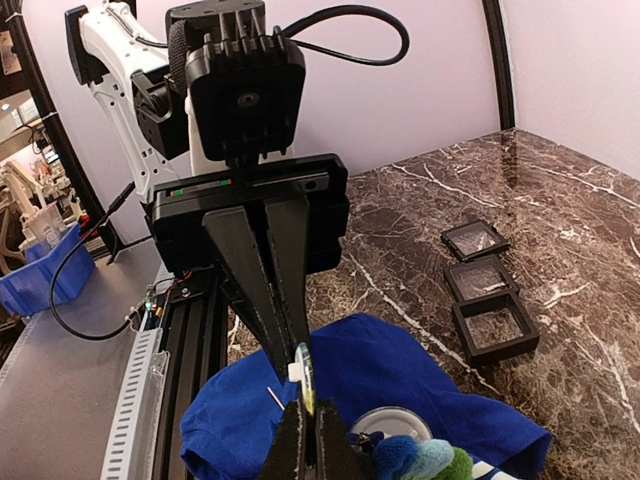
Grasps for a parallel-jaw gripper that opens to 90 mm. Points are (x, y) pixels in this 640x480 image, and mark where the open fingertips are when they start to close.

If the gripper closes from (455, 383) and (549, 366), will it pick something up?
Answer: No

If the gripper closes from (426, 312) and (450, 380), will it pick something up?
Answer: No

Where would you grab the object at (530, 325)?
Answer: [[451, 340], [532, 316]]

